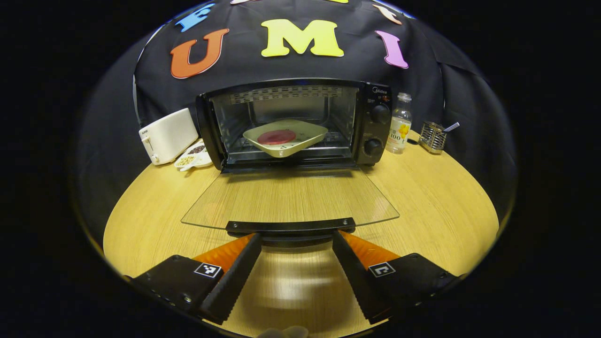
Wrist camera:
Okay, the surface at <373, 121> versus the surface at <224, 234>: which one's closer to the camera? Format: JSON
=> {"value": "surface at <224, 234>"}
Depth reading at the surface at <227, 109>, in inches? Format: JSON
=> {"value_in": 9.6}
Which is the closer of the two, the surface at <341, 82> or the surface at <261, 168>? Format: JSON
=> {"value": "surface at <341, 82>"}
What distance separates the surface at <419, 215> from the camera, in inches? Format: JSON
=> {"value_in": 7.0}
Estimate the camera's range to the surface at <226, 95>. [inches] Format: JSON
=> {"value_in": 7.4}
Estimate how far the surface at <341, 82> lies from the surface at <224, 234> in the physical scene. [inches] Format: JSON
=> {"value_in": 11.9}
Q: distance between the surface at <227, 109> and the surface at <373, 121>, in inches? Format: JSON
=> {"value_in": 10.6}
